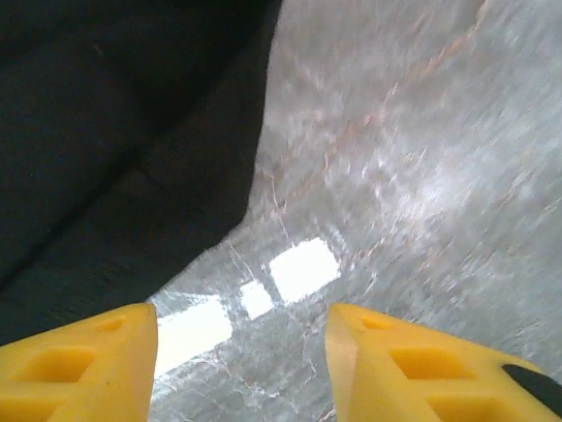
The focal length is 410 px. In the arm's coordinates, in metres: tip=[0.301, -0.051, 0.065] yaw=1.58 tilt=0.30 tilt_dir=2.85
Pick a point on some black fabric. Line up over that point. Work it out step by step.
Black fabric: pixel (86, 60)
Going straight down, the gripper lands at: (229, 245)
Error right in the picture ≈ -0.044 m
Error up in the picture ≈ 0.062 m
Picture right, in the arm's axes = (cos(yaw), sin(yaw)) = (cos(1.58), sin(1.58)) = (-0.009, 1.000)
Picture up, in the arm's axes = (-sin(yaw), cos(yaw)) = (-1.000, -0.009)
Move = error right × picture right + error up × picture up = -0.044 × (-0.009, 1.000) + 0.062 × (-1.000, -0.009) = (-0.062, -0.045) m
Target = tip + move = (0.301, -0.051) + (-0.062, -0.045) = (0.239, -0.096) m
Distance to move = √((-0.062)² + (-0.045)²) = 0.077 m
Lined up before the move (within 0.02 m)? 0.077 ≥ 0.02, so no
